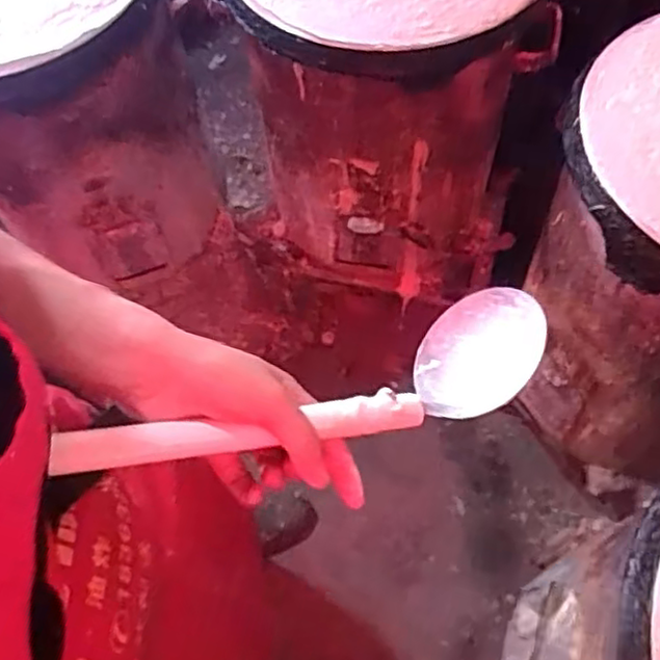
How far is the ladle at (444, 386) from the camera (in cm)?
41.3
